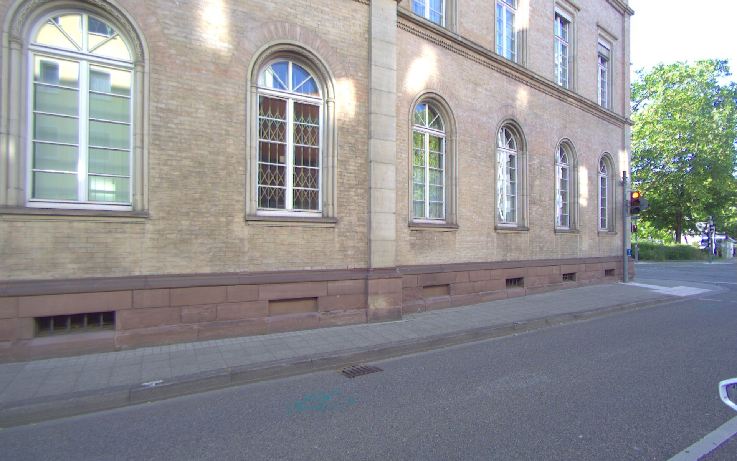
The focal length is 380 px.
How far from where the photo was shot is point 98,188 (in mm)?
5683

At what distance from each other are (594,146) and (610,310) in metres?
7.00

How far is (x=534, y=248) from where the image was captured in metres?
10.9

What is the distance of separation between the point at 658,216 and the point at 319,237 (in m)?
48.6

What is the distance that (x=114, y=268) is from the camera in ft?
16.8

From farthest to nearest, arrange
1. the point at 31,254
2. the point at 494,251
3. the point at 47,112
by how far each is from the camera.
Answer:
the point at 494,251, the point at 47,112, the point at 31,254

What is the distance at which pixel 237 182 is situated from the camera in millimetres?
5916

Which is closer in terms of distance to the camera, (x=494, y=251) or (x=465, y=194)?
(x=465, y=194)

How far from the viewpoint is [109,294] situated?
16.5 feet

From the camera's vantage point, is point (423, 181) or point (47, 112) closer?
point (47, 112)

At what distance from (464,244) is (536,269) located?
3.14 m

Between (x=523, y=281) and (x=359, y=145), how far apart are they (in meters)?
6.29

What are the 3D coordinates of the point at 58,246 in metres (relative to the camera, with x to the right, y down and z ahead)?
(-4.03, 0.16, 4.86)

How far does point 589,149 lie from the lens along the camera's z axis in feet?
43.0

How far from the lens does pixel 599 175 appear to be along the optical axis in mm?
14462

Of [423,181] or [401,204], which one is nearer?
[401,204]

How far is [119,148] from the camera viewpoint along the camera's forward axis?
5.50 m

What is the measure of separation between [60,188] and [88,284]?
4.95 feet

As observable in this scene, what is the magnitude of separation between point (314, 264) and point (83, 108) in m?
3.98

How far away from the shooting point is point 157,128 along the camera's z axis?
5.42 meters

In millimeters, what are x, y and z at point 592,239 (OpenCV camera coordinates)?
(7678, 209, 13150)

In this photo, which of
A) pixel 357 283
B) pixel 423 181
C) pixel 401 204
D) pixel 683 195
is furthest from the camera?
pixel 683 195

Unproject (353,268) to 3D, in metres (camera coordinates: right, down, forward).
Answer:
(-0.32, 0.62, 6.84)
